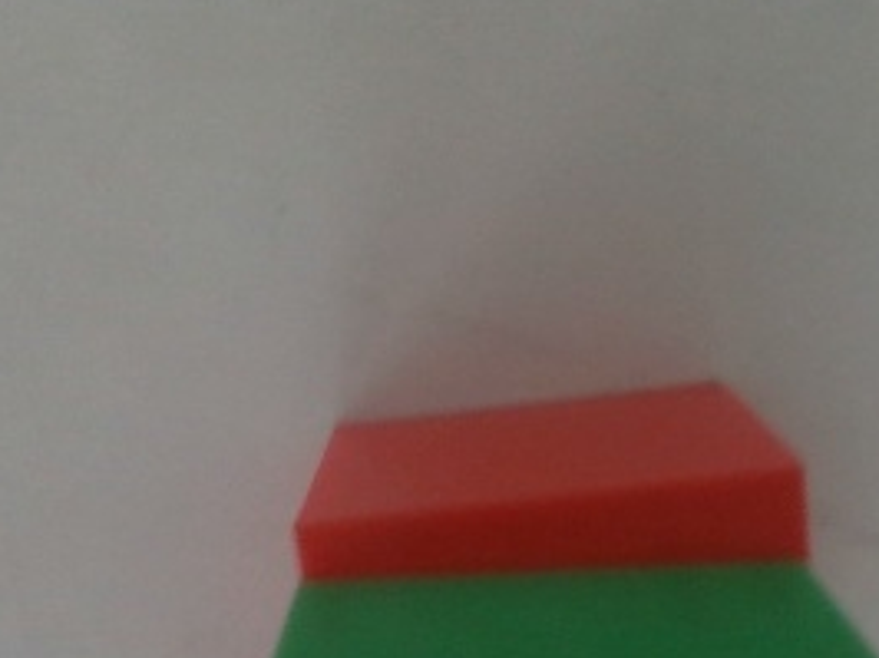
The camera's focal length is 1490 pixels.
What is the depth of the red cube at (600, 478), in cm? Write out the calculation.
True size ≈ 5.4 cm
Edge pixels: (309, 493), (801, 469)
Apparent size = sqrt((801 - 309)^2 + (493 - 469)^2) = 493 px
Distance = focal length * true size / apparent size = 1490 * 5.4 / 493 = 16.3 cm
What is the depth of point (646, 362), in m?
0.190
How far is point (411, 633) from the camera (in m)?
0.133
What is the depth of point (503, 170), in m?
0.182
